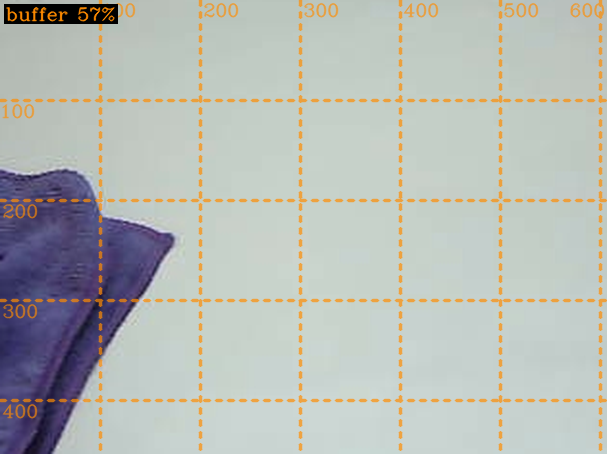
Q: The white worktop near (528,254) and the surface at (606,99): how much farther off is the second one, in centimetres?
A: That's about 7.9 cm.
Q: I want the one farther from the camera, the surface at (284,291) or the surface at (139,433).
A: It would be the surface at (284,291).
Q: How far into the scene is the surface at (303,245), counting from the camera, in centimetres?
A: Roughly 32.2 cm.
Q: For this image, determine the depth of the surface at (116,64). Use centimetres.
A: The surface at (116,64) sits about 44.5 cm away.
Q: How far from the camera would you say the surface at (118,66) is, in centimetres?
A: Roughly 44.3 cm from the viewpoint.
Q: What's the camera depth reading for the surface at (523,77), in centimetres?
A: That's 41.0 cm.
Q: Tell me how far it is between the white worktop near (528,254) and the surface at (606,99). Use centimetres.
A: That's roughly 11.7 cm.
